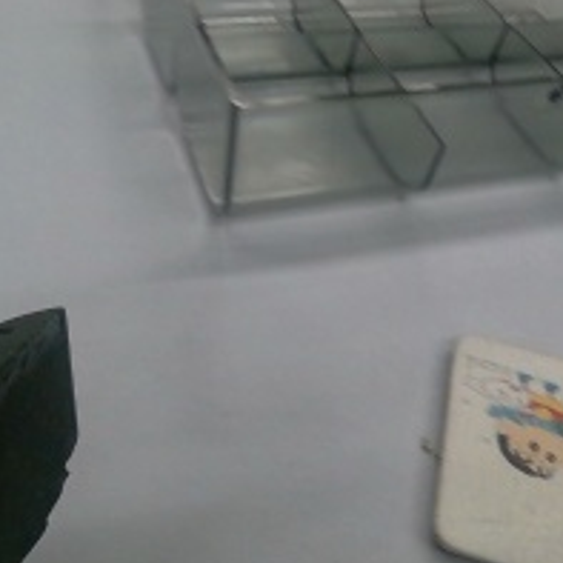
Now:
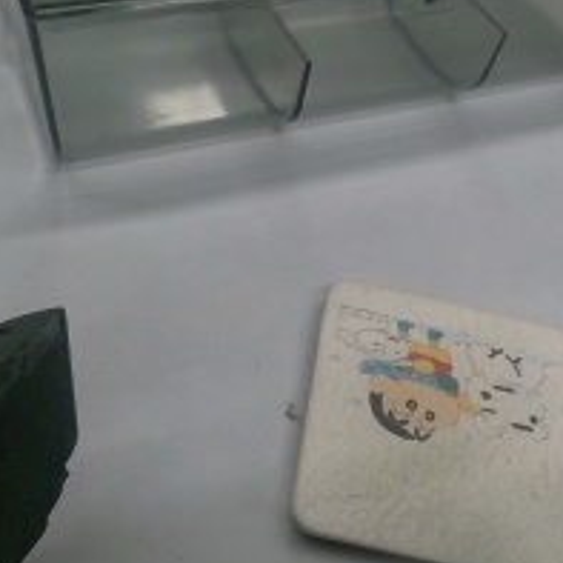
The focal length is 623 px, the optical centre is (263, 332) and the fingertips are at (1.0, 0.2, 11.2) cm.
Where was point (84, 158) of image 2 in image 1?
[239, 215]
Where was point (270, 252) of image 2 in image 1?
[400, 306]
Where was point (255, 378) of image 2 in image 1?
[394, 414]
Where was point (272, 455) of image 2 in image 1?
[413, 482]
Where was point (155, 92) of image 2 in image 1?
[302, 163]
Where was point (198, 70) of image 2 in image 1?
[337, 147]
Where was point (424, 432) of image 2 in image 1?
[547, 471]
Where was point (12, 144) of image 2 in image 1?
[175, 199]
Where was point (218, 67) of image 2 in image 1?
[352, 146]
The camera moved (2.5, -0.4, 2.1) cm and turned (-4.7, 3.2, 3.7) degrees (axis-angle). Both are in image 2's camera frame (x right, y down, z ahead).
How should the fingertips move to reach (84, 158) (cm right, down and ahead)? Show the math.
Match in image 1: (239, 215)
Lens distortion: small
Without the rotation = (239, 215) rotated by (4.7, -3.2, -3.7) degrees = (194, 164)
Shift in x = 194 - 84 = 110 px
Pixels from centre = 194 - 263 = -69 px
Depth = (focal length * move right - pixels from centre * move ahead) / shift = (623 * 2.5 - (-69) * 2.1) / 110 = (1557.5 - (-144.9)) / 110 = 1702.4 / 110 = 15.5 cm
Right of the camera = (x - centre x) * depth / focal length = (84 - 263) * 15.5 / 623 = -4.5 cm
Down from the camera = (y - centre y) * depth / focal length = (158 - 332) * 15.5 / 623 = -4.3 cm
From the fingertips = (right, down, depth) - fingertips = (-4.5, -4.3, 15.5) - (1.0, 0.2, 11.2) = (-5.5, -4.5, 4.3) cm
Is that point where the fingertips would close? no
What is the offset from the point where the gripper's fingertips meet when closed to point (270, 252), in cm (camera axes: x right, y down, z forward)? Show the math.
Match in image 1: (400, 306)
Lens distortion: small
Without the rotation = (400, 306) rotated by (4.7, -3.2, -3.7) degrees = (361, 247)
Shift in x = 361 - 270 = 91 px
Pixels from centre = 361 - 263 = 98 px
Depth = (focal length * move right - pixels from centre * move ahead) / shift = (623 * 2.5 - 98 * 2.1) / 91 = (1557.5 - 205.8) / 91 = 1351.7 / 91 = 14.9 cm
Right of the camera = (x - centre x) * depth / focal length = (270 - 263) * 14.9 / 623 = 0.2 cm
Down from the camera = (y - centre y) * depth / focal length = (252 - 332) * 14.9 / 623 = -1.9 cm
From the fingertips = (right, down, depth) - fingertips = (0.2, -1.9, 14.9) - (1.0, 0.2, 11.2) = (-0.8, -2.1, 3.7) cm
Is that point where the fingertips would close? no
